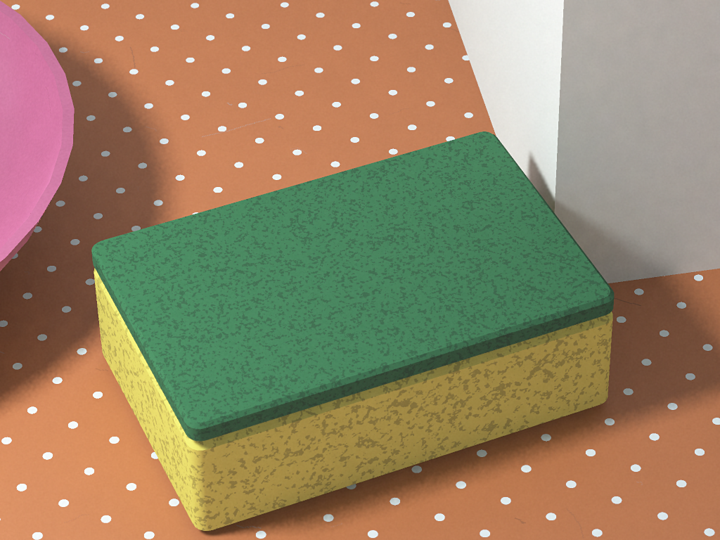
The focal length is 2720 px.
Say the depth of the sponge @ x=351, y=327. Seen from the camera, the sponge @ x=351, y=327 lies at a depth of 651 mm.
Let me know the depth of the spot at x=6, y=188. In this image, the depth of the spot at x=6, y=188 is roughly 725 mm.
Tell me how far into the scene the spot at x=150, y=415 sits, measured from the camera. The photo places the spot at x=150, y=415 at a depth of 663 mm.
From the camera's point of view, is the spot at x=41, y=62 more than 2000 mm away? no
